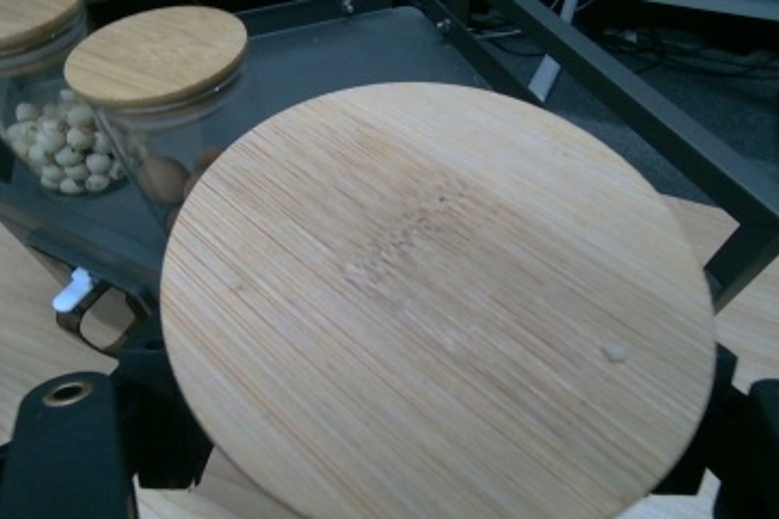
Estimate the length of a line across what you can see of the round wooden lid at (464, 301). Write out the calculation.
True size ≈ 7.9 cm
Endpoints: (163, 301), (708, 301)
Apparent size = 708 - 163 = 545 px
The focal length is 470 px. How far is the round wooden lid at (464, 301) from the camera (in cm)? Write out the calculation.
Distance from the camera = focal length × true size / apparent size = 470 × 7.9 / 545 = 6.8 cm
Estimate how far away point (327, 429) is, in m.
0.06
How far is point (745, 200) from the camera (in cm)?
15.8
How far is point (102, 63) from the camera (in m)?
0.17
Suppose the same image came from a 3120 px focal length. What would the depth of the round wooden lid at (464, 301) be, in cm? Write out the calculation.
Distance from the camera = focal length × true size / apparent size = 3120 × 7.9 / 545 = 45.2 cm
